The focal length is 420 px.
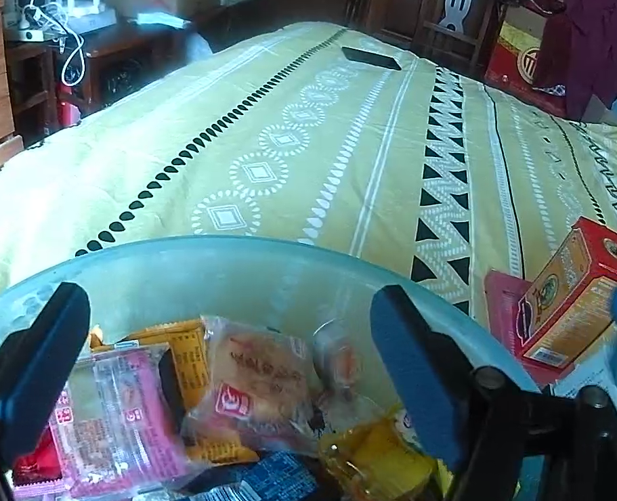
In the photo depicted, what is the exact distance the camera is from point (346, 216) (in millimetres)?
487

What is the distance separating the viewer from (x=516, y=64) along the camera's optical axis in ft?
4.740

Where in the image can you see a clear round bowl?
(203, 254)

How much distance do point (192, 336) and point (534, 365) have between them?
359mm

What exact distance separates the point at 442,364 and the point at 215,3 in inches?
71.13

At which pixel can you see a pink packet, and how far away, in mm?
(122, 427), 157 mm

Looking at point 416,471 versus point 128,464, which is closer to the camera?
point 128,464

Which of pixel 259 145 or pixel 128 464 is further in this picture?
pixel 259 145

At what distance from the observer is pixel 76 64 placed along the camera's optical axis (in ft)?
3.071

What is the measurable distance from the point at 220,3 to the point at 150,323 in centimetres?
172.1

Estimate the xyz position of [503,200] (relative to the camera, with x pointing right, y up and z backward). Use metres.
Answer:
(0.325, 0.070, -0.631)

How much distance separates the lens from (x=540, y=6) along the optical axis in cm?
125.1

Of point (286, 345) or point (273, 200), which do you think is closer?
point (286, 345)

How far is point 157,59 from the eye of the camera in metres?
1.265

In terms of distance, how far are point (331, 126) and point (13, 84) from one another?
990 millimetres

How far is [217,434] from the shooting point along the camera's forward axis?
0.176 meters

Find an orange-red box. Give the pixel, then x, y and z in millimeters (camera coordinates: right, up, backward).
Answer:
(568, 298), at (246, -54, -335)

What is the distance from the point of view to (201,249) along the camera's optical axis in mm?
235

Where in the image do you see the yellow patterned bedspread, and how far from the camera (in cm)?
(297, 136), 58.9 cm

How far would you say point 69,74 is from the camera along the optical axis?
944mm

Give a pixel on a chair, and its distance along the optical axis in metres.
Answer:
(460, 1), 1.593 metres

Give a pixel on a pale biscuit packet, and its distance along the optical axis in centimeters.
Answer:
(263, 376), 19.9 centimeters

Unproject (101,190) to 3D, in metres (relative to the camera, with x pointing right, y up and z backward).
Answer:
(-0.218, 0.060, -0.399)
